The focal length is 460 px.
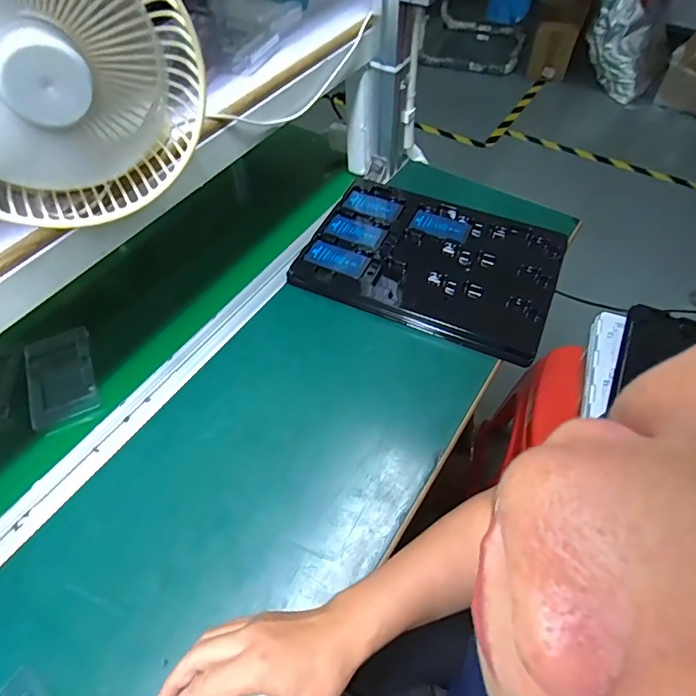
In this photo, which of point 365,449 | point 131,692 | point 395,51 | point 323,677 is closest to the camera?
point 323,677

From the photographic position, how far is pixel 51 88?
292mm

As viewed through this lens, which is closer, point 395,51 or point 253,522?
point 253,522

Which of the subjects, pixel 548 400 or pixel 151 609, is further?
pixel 548 400

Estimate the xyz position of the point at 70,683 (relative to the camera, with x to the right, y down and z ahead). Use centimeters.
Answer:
(-22.8, 27.6, 37.8)

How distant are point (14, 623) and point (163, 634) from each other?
0.133 meters

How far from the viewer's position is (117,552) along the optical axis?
43.5cm

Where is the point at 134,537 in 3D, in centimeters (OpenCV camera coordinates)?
(-20.6, 18.3, 44.3)

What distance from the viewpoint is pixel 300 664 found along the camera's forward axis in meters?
0.330

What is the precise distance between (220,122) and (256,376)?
0.277 metres

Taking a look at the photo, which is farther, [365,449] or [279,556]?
[365,449]

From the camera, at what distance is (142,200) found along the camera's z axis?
14.75 inches

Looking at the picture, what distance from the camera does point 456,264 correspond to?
63.9 cm

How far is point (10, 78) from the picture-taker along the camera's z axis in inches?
10.98

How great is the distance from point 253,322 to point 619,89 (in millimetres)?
1963

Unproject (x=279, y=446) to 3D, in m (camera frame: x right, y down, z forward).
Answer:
(-0.075, 0.108, 0.502)

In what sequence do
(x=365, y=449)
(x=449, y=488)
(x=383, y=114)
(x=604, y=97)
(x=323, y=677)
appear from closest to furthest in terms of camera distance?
(x=323, y=677) → (x=365, y=449) → (x=383, y=114) → (x=449, y=488) → (x=604, y=97)

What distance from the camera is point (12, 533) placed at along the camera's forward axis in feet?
1.489

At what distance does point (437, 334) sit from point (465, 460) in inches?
16.53

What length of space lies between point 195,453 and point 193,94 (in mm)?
337

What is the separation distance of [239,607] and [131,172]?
39.3cm

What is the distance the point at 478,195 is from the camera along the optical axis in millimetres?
764

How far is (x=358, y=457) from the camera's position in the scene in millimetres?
494
